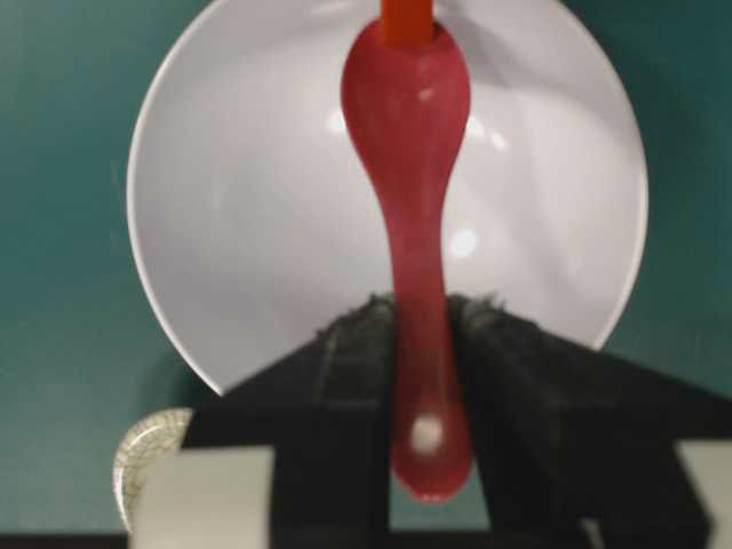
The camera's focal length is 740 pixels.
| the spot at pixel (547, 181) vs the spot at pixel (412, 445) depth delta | 11 centimeters |
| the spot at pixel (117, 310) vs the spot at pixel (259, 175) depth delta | 4 centimeters |
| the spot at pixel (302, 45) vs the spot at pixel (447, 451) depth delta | 11 centimeters |
